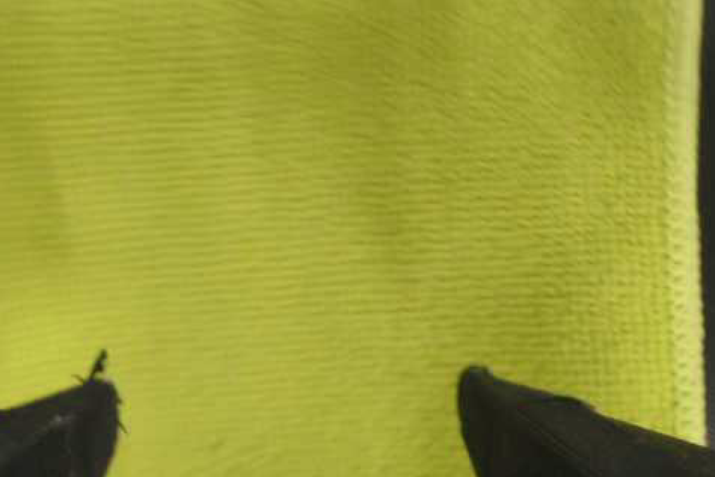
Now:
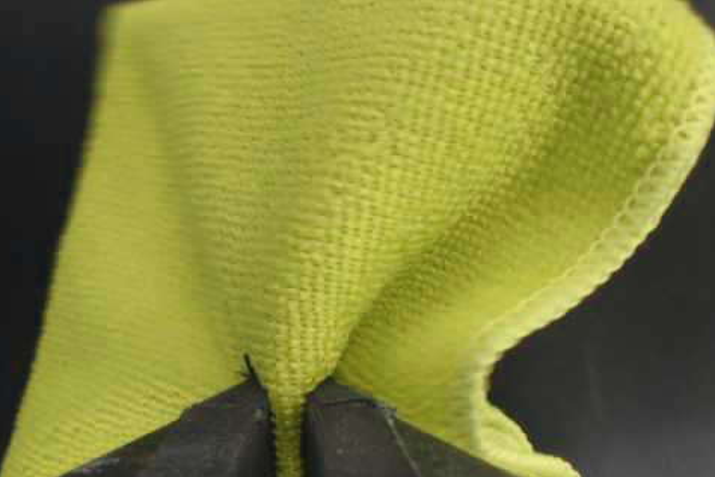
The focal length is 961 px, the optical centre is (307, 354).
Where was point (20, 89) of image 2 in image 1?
out of view
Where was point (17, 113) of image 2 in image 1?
out of view
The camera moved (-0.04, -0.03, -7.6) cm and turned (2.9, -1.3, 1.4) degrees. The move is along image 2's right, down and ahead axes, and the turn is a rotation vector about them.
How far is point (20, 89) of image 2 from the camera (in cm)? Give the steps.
Match in image 1: out of view, so can't triangulate
Depth ≈ 23.4 cm
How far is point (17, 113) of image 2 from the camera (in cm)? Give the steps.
Match in image 1: out of view, so can't triangulate
Depth ≈ 23.5 cm
